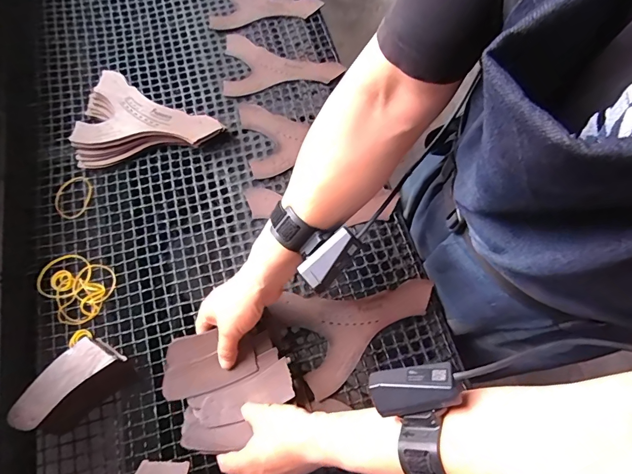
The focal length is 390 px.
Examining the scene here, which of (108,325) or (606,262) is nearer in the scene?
(606,262)

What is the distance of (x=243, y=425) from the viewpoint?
455 millimetres

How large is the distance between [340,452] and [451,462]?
0.10m

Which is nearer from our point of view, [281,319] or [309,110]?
[281,319]

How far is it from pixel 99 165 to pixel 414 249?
515 millimetres

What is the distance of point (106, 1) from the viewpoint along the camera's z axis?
78.3 centimetres

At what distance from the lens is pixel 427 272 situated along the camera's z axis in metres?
0.57

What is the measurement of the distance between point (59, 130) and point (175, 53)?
0.839ft

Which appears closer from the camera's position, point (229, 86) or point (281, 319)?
point (281, 319)

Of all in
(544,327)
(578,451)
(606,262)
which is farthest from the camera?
(544,327)

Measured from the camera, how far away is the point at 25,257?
0.56m

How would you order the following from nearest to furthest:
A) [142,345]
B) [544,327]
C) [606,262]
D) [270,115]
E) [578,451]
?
1. [606,262]
2. [578,451]
3. [544,327]
4. [142,345]
5. [270,115]

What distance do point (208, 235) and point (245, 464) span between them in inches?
12.68

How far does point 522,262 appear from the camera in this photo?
11.39 inches

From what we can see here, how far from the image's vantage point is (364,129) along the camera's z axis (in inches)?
14.09

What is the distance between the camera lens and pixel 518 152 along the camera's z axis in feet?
0.59

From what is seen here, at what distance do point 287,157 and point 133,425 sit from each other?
0.44 meters

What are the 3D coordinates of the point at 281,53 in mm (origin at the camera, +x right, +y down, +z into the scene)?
(-68, -357, 752)

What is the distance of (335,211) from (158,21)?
656 millimetres

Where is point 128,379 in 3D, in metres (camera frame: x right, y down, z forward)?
(-0.248, 0.189, 0.511)

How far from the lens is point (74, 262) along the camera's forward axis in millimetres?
570

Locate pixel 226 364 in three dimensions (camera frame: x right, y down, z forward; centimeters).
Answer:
(-10.9, 15.4, 46.8)

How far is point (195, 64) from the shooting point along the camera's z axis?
0.73 metres
